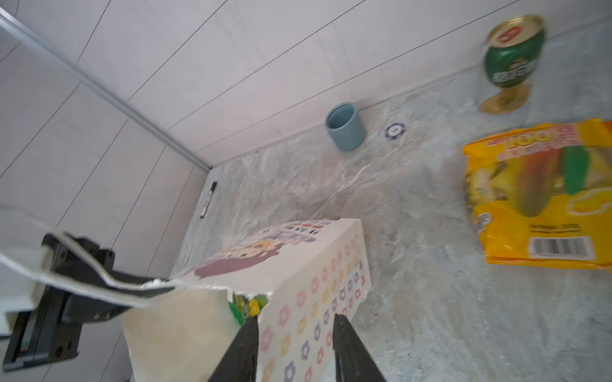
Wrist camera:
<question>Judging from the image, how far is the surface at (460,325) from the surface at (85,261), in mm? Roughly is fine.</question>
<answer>435 millimetres</answer>
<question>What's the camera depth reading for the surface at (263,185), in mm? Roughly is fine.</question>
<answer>651 millimetres</answer>
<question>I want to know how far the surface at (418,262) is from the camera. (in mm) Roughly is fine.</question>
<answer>336 millimetres</answer>
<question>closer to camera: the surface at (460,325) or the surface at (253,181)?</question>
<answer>the surface at (460,325)</answer>
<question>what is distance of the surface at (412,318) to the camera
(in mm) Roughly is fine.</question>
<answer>310 millimetres</answer>
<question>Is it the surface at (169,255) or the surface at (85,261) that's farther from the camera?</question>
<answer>the surface at (169,255)</answer>
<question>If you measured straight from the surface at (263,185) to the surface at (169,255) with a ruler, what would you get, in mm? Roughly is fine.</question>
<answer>456 millimetres</answer>
